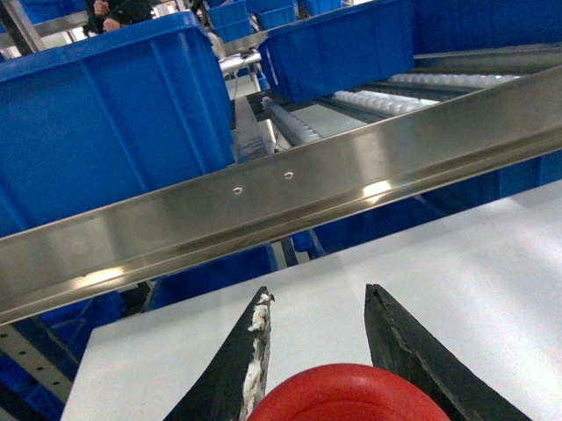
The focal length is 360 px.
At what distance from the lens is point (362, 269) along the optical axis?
45.8 cm

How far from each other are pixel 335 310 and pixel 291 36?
636 millimetres

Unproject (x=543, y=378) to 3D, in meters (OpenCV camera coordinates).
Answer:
(0.218, 0.138, 0.302)

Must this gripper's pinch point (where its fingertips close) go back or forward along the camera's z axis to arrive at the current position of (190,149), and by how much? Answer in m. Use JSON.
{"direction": "forward", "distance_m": 0.261}

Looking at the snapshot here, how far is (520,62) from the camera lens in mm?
579

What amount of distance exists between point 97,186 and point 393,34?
2.469 ft

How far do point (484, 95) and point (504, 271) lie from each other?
0.656ft

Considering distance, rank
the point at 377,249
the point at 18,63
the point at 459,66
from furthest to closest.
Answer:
the point at 459,66 → the point at 377,249 → the point at 18,63

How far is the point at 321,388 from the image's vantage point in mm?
61

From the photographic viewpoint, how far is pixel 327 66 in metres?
0.830

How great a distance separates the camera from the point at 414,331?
0.251ft

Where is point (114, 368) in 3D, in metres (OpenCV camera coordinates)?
(-0.209, 0.182, 0.424)

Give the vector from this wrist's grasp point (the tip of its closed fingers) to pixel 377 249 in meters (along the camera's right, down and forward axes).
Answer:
(0.111, 0.020, 0.381)

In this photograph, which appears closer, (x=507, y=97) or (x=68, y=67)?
(x=68, y=67)

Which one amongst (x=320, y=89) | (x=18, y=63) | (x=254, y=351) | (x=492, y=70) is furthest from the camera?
(x=320, y=89)

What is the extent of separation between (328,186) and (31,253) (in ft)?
1.045

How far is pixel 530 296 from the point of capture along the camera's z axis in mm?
369

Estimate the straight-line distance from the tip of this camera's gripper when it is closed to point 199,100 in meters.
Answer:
0.296

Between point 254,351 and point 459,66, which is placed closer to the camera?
point 254,351

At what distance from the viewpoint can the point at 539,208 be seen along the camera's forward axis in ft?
1.552

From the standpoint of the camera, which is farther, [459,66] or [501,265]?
[459,66]

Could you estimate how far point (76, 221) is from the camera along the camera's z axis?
352 mm

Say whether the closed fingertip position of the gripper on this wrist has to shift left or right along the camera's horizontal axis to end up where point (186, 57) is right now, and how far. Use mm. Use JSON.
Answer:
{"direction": "left", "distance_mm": 103}

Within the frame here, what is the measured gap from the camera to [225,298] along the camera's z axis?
1.563 ft

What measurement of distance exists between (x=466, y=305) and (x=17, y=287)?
48.0cm

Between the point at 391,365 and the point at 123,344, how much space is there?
458mm

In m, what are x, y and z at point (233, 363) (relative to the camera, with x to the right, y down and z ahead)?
(-0.011, 0.028, 0.069)
